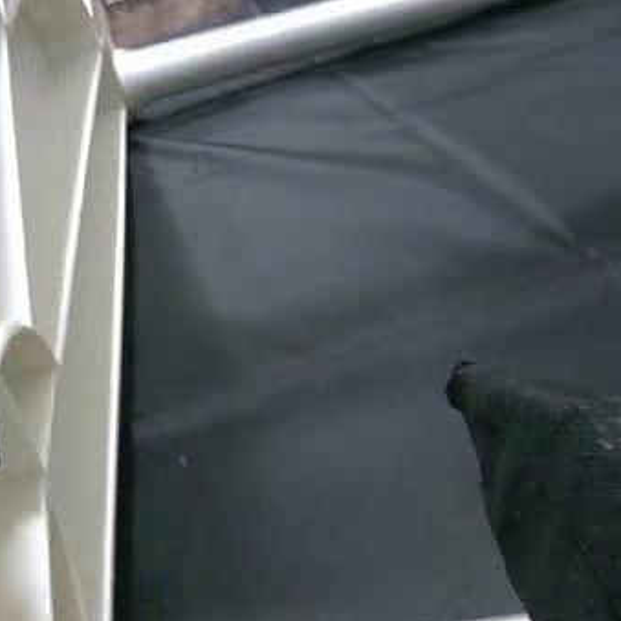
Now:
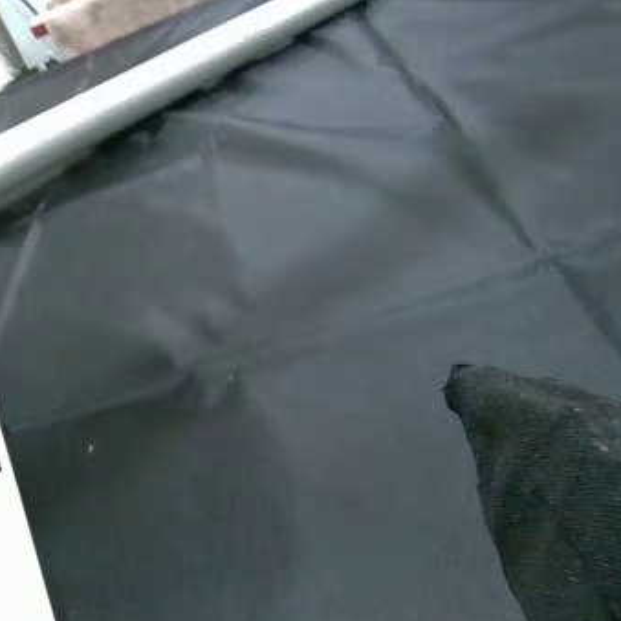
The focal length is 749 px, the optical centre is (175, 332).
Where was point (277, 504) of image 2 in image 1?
hidden
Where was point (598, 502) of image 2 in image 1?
on the gripper
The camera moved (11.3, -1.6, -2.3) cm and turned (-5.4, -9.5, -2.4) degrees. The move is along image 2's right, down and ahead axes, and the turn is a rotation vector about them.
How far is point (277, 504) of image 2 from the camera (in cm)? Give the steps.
Match in image 1: hidden, so can't triangulate
Estimated depth ≈ 24.4 cm
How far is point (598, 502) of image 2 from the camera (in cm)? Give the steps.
Match in image 1: it moves with the camera, so can't triangulate
Estimated depth ≈ 7.2 cm
